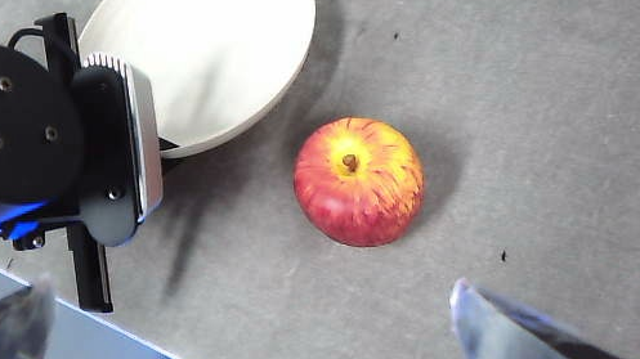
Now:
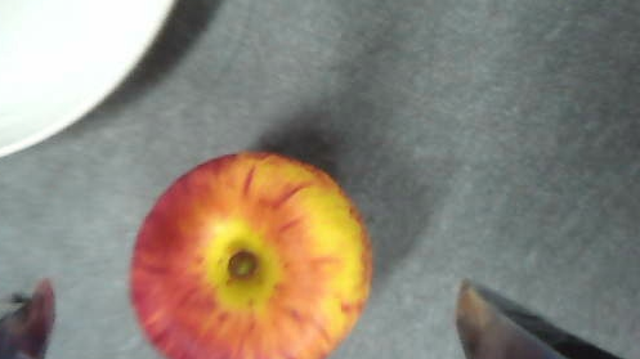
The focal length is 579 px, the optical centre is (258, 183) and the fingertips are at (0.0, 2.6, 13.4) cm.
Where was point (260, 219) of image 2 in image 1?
[356, 136]
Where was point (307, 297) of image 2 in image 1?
[382, 162]
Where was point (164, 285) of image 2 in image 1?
[311, 172]
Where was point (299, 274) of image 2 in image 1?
[377, 154]
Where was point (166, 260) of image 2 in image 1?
[311, 161]
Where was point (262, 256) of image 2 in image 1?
[359, 154]
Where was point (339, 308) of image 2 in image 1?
[400, 166]
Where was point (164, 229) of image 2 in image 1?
[308, 148]
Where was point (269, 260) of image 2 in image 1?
[363, 154]
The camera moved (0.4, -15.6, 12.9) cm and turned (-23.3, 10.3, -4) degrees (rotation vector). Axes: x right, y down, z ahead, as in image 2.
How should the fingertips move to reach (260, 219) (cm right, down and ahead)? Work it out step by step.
Match in image 1: (356, 136)
Lens distortion: small
With the camera's turn undone = (356, 136) rotated by (23.3, -10.3, 4) degrees = (267, -117)
Parallax in y = -117 - 219 = -336 px
Pixels from centre = -117 - 183 = -300 px
Depth = (focal length * move down - pixels from centre * move ahead) / parallax = (579 * (-15.6) - (-300) * 12.9) / (-336) = (-9032.4 - (-3870)) / (-336) = -5162.4 / (-336) = 15.4 cm
Right of the camera = (x - centre x) * depth / focal length = (260 - 258) * 15.4 / 579 = 0.1 cm
Down from the camera = (y - centre y) * depth / focal length = (219 - 183) * 15.4 / 579 = 1.0 cm
From the fingertips = (right, down, depth) - fingertips = (0.1, 1.0, 15.4) - (0.0, 2.6, 13.4) = (0.1, -1.6, 2.0) cm
If I closed now, would that point be between the fingertips? no
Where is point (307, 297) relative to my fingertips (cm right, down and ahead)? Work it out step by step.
Match in image 1: (382, 162)
Lens distortion: small
With the camera's turn undone = (382, 162) rotated by (23.3, -10.3, 4) degrees = (292, -82)
Parallax in y = -82 - 297 = -379 px
Pixels from centre = -82 - 183 = -265 px
Depth = (focal length * move down - pixels from centre * move ahead) / parallax = (579 * (-15.6) - (-265) * 12.9) / (-379) = (-9032.4 - (-3418.5)) / (-379) = -5613.9 / (-379) = 14.8 cm
Right of the camera = (x - centre x) * depth / focal length = (307 - 258) * 14.8 / 579 = 1.3 cm
Down from the camera = (y - centre y) * depth / focal length = (297 - 183) * 14.8 / 579 = 2.9 cm
From the fingertips = (right, down, depth) - fingertips = (1.3, 2.9, 14.8) - (0.0, 2.6, 13.4) = (1.3, 0.3, 1.4) cm
If I closed now, would that point be between the fingertips? maybe
